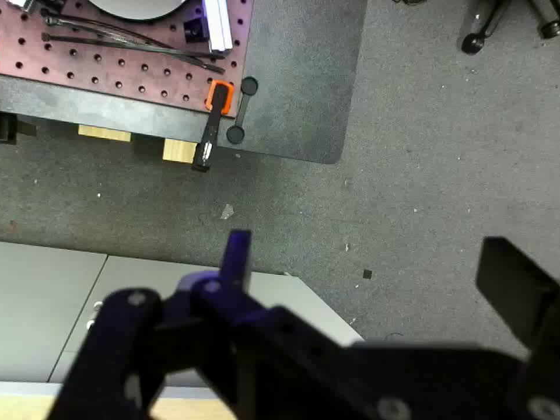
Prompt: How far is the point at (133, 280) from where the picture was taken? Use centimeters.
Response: 103.3 centimeters

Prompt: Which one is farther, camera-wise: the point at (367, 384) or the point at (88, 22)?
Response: the point at (88, 22)

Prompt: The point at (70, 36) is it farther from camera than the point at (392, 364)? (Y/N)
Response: Y

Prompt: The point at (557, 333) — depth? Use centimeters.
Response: 9.2 centimeters

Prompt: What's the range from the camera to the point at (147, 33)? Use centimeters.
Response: 53.4 centimeters

